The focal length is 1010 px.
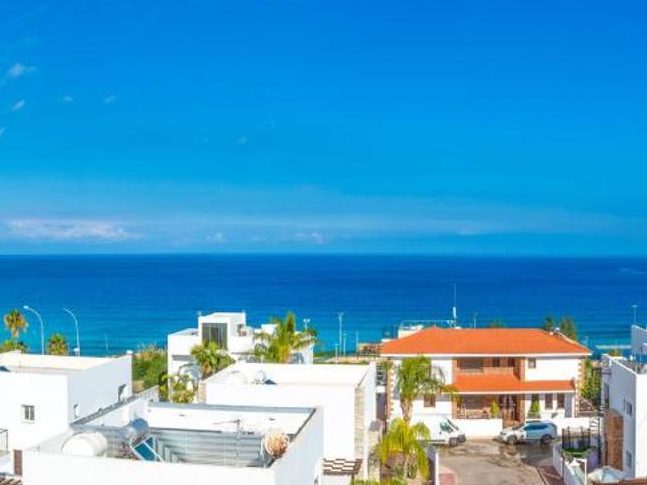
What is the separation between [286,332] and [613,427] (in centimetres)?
1711

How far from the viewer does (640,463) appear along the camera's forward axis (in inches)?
1525

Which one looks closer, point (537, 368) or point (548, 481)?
point (548, 481)

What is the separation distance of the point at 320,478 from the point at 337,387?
674 centimetres

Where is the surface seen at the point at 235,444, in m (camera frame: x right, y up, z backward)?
(-1.96, -4.73, -24.08)

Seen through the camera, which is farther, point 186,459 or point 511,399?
point 511,399

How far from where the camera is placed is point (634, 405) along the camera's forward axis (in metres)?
38.9

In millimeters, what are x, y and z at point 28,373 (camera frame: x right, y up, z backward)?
(-11101, -5074, -40823)

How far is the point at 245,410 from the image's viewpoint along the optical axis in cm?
2885

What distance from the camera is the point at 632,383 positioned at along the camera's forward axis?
1540 inches

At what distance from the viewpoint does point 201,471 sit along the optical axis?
20.7 m

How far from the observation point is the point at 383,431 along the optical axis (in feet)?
137

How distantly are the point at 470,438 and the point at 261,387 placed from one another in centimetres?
2197

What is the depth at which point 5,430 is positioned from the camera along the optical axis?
4143cm

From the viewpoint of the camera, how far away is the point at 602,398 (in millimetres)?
45999

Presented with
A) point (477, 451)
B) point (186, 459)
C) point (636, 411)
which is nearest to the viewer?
point (186, 459)

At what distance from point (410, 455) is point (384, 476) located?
4.89ft

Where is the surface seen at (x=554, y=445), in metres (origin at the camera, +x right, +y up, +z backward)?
(11.26, -9.88, -47.94)

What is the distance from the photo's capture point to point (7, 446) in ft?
137

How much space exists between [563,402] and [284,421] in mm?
32749

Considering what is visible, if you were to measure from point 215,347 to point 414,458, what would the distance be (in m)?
19.6

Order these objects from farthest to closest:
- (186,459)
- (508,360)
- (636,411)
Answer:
(508,360) > (636,411) > (186,459)

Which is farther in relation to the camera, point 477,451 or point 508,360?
point 508,360
